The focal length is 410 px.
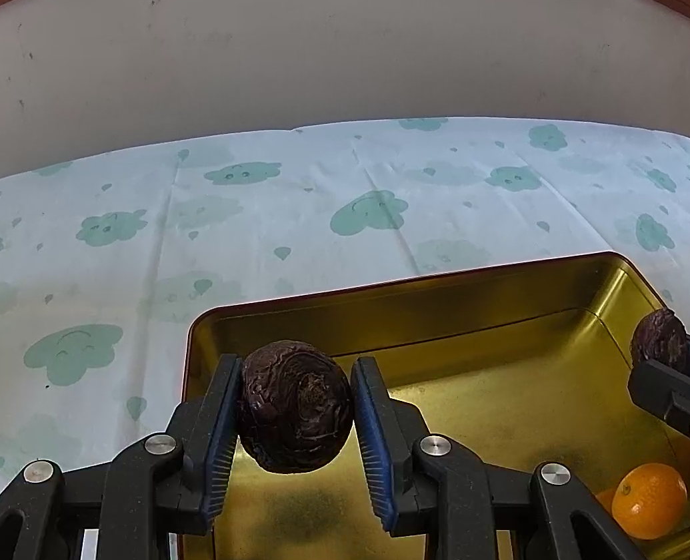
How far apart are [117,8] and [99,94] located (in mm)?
124

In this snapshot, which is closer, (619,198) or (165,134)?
(619,198)

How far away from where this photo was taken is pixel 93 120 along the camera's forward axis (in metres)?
0.46

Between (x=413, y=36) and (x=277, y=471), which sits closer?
(x=277, y=471)

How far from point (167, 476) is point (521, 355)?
0.20 meters

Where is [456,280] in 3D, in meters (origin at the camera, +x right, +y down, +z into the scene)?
(0.053, 0.000, 0.190)

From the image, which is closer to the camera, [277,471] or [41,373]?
[277,471]

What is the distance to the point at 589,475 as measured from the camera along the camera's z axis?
0.16 m

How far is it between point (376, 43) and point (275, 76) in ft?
0.46

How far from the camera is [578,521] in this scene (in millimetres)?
58

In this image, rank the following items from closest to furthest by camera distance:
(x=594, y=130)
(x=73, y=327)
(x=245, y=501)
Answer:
(x=245, y=501) → (x=73, y=327) → (x=594, y=130)

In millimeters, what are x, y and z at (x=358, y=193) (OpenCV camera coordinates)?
(11, -70, 326)

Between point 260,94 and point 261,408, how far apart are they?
1.613 ft

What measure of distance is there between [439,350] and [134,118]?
495 mm

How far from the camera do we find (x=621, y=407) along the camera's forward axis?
0.19 metres

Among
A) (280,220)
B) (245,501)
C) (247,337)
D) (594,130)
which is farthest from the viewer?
(594,130)

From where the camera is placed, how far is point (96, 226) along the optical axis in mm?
292

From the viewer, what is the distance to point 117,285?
9.66 inches

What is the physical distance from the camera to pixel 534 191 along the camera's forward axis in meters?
0.34

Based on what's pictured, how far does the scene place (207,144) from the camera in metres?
0.39

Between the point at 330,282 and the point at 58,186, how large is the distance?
310mm

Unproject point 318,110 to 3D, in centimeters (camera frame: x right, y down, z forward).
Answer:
(-3.3, -23.0, 52.5)

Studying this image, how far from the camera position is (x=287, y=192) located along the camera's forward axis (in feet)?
1.07
